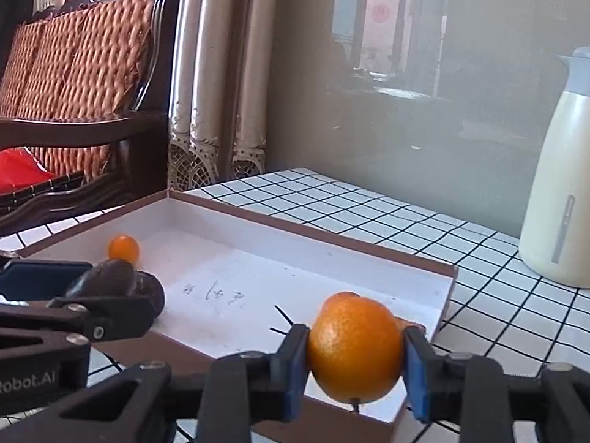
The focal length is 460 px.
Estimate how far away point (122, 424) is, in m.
0.063
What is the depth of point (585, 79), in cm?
44.5
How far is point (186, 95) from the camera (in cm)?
78.9
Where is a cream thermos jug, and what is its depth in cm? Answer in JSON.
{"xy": [589, 167], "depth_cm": 45.0}
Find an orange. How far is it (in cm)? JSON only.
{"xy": [355, 352], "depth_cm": 12.5}
